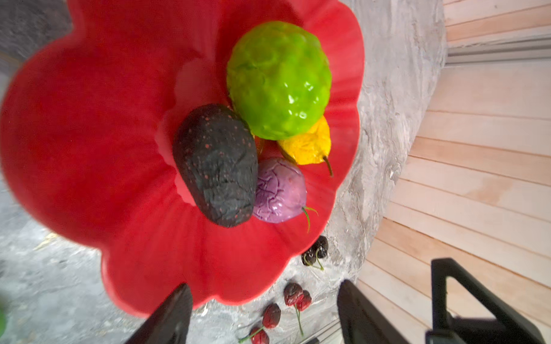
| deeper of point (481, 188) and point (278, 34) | Point (481, 188) |
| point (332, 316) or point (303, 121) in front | Point (303, 121) |
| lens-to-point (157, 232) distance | 13 cm |
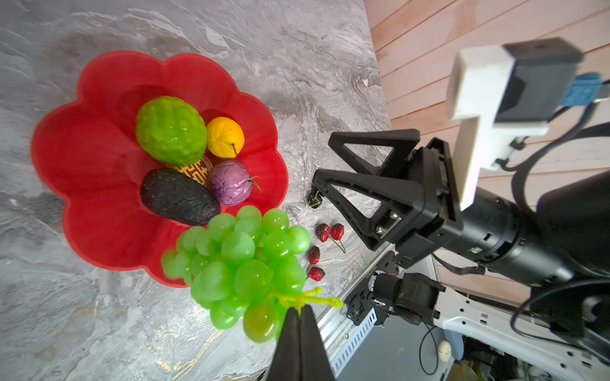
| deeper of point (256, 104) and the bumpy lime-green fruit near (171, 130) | Point (256, 104) |
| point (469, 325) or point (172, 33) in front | Point (172, 33) |
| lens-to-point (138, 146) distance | 26 cm |
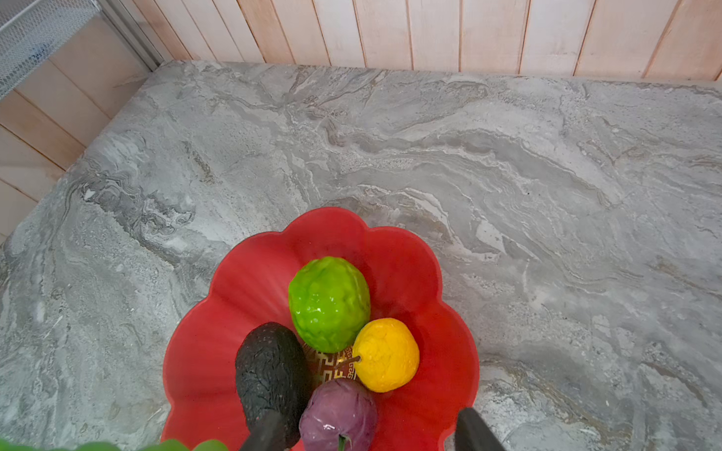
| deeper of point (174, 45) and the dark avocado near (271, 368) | Point (174, 45) |
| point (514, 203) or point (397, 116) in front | Point (514, 203) |
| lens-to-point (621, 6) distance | 35 cm |
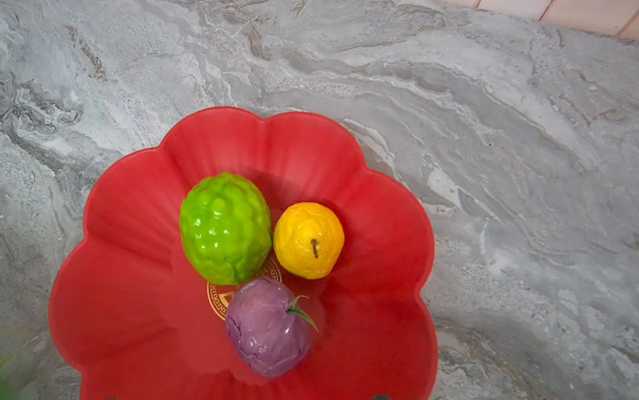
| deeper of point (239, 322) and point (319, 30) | Point (319, 30) |
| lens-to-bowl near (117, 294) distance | 22 cm |
